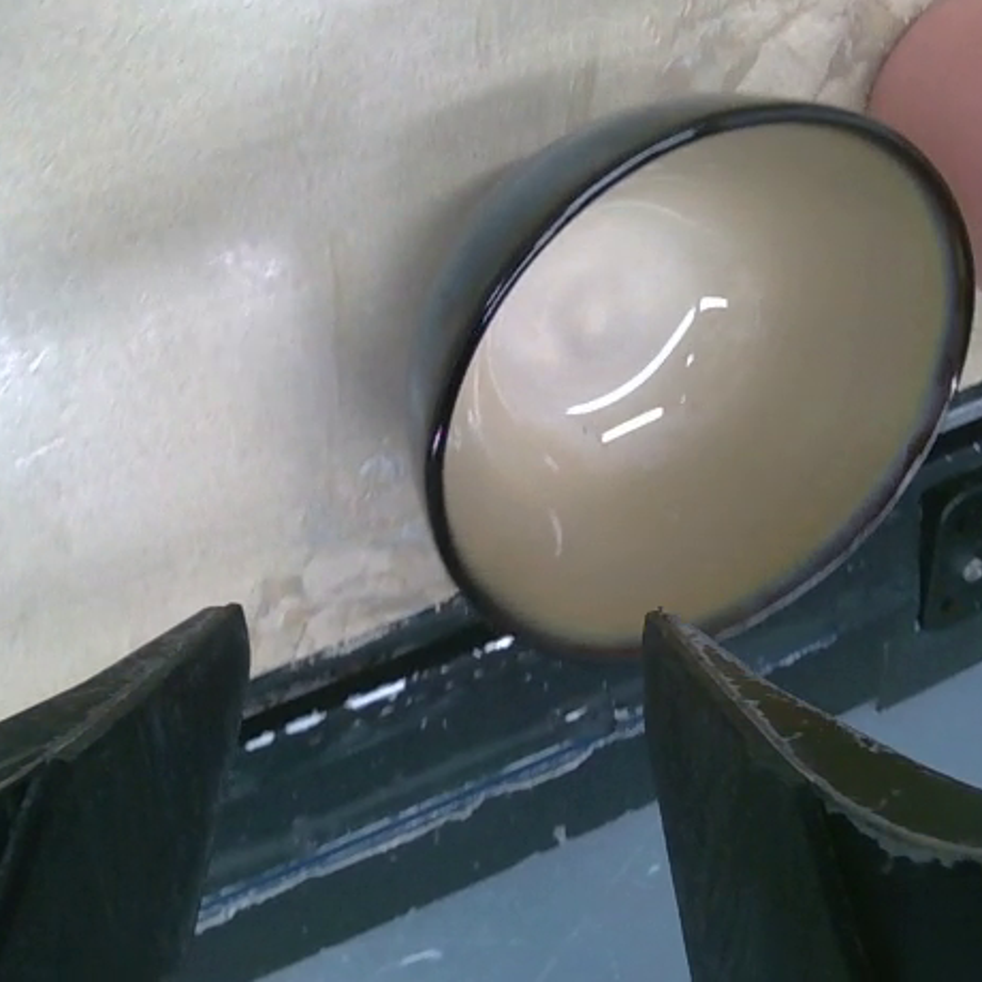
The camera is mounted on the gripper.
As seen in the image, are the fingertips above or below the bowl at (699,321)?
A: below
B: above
A
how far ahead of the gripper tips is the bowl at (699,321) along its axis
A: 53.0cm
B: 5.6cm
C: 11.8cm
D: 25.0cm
C
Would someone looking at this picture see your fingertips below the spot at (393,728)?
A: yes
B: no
B
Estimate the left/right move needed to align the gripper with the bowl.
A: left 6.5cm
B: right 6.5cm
B
